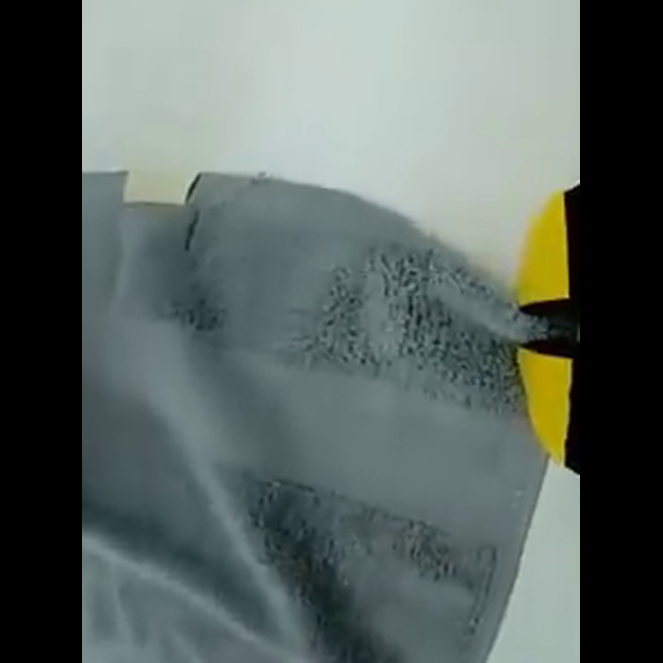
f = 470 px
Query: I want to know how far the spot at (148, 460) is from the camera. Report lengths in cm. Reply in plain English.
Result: Depth: 18.1 centimetres.
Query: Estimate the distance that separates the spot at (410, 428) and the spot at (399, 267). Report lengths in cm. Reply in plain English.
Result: About 4.7 centimetres.
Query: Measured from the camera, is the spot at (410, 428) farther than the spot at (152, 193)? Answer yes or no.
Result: No
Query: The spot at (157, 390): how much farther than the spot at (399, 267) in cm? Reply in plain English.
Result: Close to 3.9 centimetres.
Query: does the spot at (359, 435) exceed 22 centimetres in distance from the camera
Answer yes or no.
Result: No
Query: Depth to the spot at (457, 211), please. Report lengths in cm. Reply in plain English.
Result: Maybe 13.5 centimetres.
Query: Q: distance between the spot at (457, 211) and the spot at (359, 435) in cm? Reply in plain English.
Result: Around 7.5 centimetres.
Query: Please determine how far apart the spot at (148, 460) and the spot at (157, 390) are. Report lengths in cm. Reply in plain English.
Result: Just about 3.2 centimetres.
